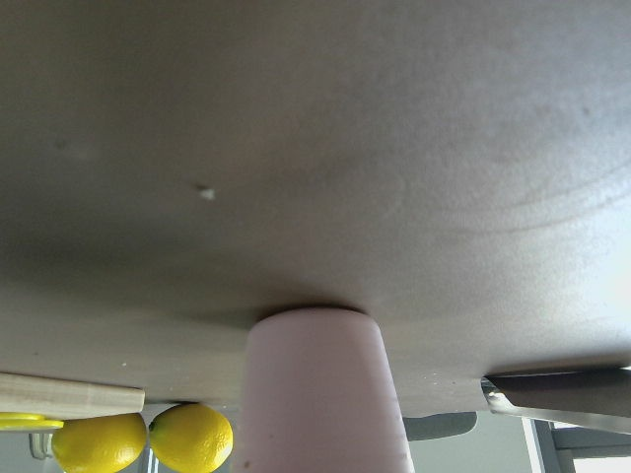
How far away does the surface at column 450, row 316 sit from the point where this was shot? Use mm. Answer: 204 mm
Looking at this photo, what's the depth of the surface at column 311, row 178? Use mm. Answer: 98 mm
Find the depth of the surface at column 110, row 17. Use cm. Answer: 6.0 cm
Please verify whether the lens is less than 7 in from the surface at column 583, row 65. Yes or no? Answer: Yes
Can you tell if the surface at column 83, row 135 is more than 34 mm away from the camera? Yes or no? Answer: Yes
